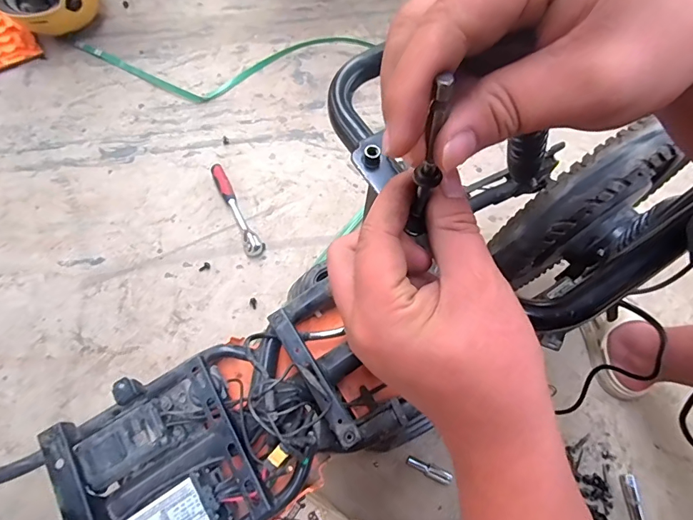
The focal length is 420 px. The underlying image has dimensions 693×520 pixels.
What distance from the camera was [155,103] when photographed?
1.057 metres

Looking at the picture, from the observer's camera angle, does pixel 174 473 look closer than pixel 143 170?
Yes

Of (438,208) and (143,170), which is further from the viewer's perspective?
(143,170)

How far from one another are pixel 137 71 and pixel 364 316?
46.09 inches

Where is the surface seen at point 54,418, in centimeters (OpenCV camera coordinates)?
(-52.0, 28.2, 75.3)

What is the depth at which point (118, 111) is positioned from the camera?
1032 mm

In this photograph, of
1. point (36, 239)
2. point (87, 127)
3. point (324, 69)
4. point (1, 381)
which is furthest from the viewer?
point (324, 69)

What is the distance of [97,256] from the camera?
0.881m

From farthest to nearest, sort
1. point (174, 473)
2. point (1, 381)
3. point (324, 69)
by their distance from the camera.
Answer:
1. point (324, 69)
2. point (1, 381)
3. point (174, 473)

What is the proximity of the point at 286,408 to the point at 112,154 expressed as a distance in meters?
0.803

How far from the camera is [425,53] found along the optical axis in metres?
0.140

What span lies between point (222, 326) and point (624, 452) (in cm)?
77.7

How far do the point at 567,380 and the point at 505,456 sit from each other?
0.705 m

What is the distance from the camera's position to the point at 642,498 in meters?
0.718

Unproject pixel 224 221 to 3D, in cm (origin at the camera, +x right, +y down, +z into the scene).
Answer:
(-26.9, -8.6, 93.4)

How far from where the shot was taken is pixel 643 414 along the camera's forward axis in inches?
30.95

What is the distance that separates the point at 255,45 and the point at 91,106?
44.9 centimetres

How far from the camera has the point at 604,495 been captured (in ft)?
2.362

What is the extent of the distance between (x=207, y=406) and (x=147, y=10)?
1182mm

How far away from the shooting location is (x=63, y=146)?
39.11 inches

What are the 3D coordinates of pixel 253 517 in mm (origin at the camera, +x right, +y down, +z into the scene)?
(-103, 286, 470)

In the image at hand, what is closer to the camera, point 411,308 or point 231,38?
point 411,308

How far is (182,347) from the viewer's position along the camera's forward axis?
32.00 inches
